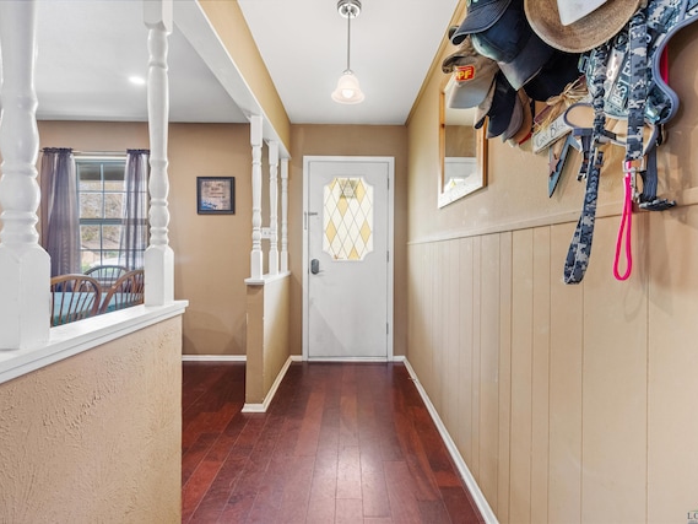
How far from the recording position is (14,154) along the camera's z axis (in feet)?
2.23

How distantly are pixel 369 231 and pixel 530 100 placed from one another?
2696mm

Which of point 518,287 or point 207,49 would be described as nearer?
point 518,287

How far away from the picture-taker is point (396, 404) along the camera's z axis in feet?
8.81

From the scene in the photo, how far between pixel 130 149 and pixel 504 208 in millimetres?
3702

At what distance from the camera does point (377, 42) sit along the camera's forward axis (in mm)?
2286

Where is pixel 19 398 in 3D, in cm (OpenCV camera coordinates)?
(-58, 24, 67)

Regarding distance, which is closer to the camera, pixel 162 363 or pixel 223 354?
pixel 162 363

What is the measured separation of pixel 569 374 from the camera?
1.01m

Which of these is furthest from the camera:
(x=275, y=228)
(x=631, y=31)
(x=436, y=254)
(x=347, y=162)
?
(x=347, y=162)

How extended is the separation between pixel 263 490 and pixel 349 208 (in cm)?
265

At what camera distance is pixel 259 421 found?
2.42 m

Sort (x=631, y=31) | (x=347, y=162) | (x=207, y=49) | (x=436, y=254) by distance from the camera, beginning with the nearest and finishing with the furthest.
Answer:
(x=631, y=31) → (x=207, y=49) → (x=436, y=254) → (x=347, y=162)

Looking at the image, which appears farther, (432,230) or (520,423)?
(432,230)

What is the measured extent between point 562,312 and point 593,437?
0.32m

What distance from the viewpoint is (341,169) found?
12.4 feet

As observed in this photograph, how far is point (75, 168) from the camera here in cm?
366

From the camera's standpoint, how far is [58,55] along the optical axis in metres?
2.55

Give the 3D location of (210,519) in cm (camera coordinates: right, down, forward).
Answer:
(-56, 105, 153)

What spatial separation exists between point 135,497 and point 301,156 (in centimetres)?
321

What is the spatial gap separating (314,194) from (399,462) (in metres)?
2.58

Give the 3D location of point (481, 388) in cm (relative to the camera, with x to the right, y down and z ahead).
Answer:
(58, 55, 164)

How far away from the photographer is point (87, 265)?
3720mm
